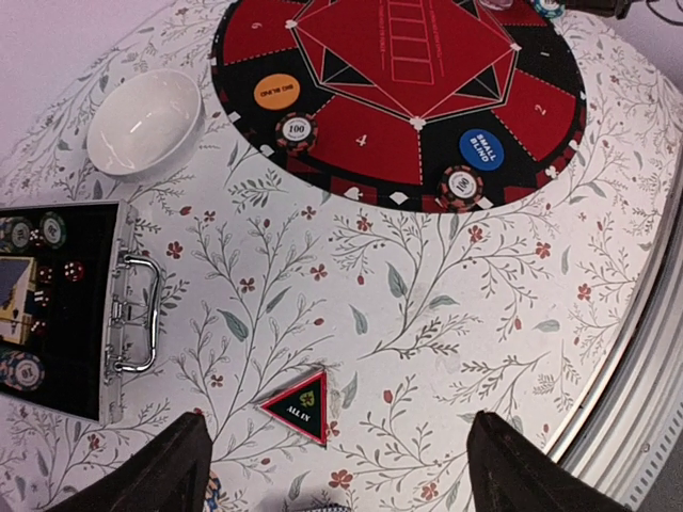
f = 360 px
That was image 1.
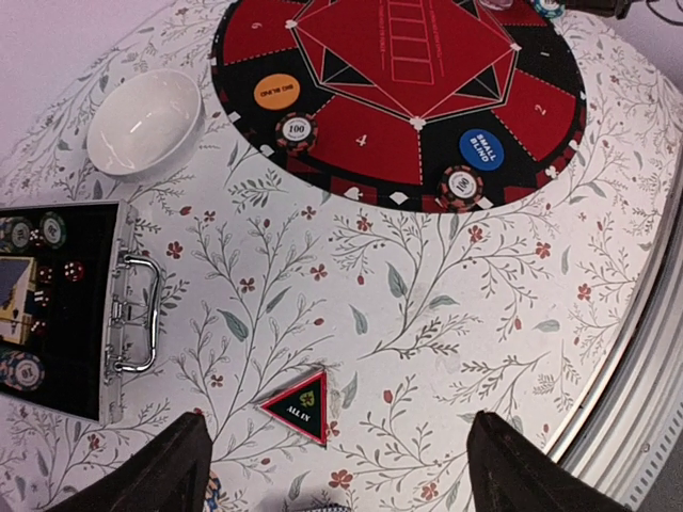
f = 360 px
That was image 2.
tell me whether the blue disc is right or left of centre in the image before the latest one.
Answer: right
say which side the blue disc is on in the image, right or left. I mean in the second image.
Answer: right
